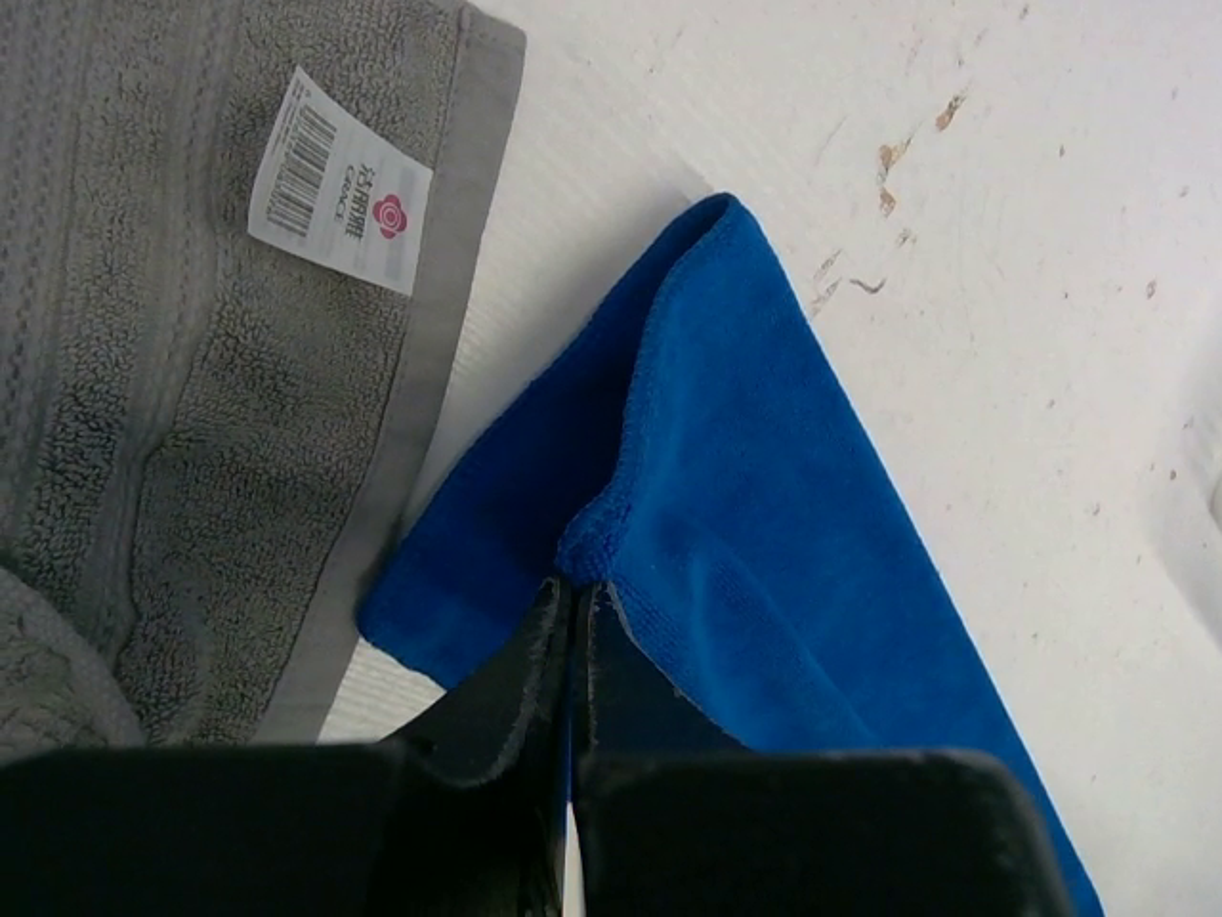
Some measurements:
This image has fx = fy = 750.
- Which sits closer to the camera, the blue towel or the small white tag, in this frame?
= small white tag
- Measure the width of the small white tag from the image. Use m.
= 0.029
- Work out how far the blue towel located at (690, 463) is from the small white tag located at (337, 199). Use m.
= 0.117
